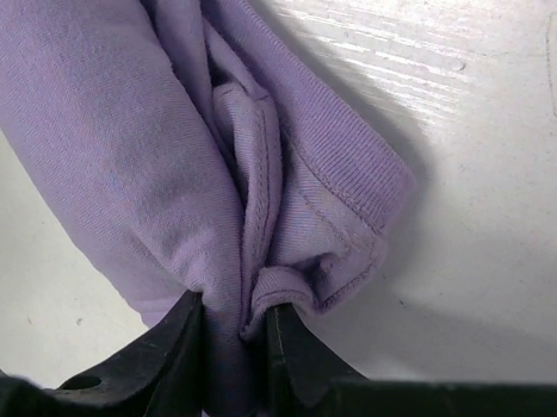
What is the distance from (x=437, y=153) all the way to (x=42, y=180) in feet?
0.38

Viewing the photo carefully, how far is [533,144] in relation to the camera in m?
0.11

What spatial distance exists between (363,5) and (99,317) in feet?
0.64

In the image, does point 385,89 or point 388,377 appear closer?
point 385,89

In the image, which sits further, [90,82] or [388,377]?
[388,377]

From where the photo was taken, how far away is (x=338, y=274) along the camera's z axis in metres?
0.13

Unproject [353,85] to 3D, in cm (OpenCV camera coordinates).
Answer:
(2.1, -3.4, 13.3)

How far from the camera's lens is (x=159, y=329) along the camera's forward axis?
98 millimetres

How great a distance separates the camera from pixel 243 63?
0.14m

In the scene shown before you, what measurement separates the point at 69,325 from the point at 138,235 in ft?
0.53

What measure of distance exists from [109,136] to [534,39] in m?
0.11

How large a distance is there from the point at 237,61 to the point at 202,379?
0.09 m

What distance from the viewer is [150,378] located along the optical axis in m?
0.07

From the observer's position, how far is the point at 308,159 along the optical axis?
129 mm

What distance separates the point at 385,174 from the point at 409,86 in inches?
0.93

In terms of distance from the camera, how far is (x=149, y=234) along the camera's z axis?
5.02 inches

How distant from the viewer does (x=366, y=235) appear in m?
0.13

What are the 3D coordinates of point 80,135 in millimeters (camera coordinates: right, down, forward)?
(-56, -21, 130)

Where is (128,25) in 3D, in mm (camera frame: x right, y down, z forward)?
(-43, -52, 135)

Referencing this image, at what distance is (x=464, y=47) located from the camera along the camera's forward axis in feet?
0.38
